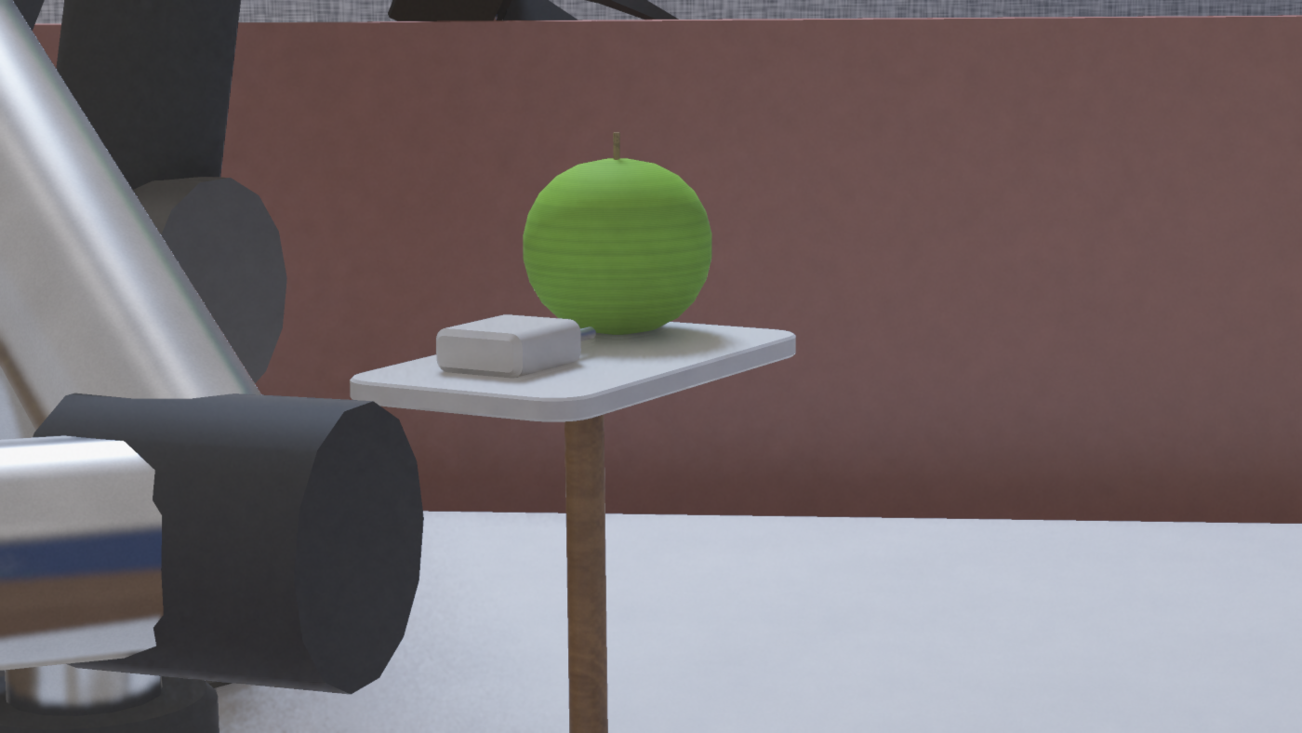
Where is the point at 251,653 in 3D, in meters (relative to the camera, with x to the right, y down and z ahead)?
(-0.103, 0.074, 0.676)

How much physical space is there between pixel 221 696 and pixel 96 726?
0.163m

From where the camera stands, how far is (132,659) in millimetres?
695

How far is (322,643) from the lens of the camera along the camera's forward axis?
2.217 feet

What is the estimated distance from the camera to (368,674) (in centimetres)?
70.2

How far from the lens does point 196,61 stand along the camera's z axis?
1.148 m

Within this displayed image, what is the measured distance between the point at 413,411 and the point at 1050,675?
0.550 metres

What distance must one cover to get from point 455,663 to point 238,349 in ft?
0.563

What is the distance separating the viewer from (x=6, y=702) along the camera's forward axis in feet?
3.309

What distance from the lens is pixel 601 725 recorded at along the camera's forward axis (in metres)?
0.967

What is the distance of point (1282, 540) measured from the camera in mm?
1410

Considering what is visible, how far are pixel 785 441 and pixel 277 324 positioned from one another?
0.463m

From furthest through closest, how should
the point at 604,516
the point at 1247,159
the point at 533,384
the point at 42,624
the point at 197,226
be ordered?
1. the point at 1247,159
2. the point at 197,226
3. the point at 604,516
4. the point at 533,384
5. the point at 42,624

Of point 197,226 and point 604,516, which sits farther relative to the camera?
point 197,226

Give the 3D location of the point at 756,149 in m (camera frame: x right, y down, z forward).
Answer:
(0.062, -0.127, 1.544)

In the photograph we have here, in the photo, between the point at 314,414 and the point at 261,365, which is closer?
the point at 314,414

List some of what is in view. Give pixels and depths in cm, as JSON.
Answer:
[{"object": "charger", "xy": [510, 345], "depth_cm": 89.5}]

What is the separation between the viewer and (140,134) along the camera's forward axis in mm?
1135
